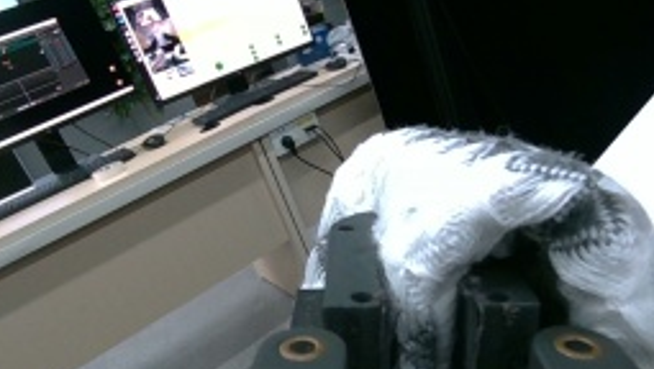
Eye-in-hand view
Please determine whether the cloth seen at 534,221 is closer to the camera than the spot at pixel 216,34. yes
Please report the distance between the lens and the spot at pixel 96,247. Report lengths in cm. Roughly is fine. 152 centimeters
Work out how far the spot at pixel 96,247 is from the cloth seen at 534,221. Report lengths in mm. 1584 millimeters
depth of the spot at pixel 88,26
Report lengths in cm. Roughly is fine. 183 centimeters
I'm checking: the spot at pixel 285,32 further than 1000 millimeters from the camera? yes
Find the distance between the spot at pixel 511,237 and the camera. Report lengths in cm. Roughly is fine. 8 centimeters
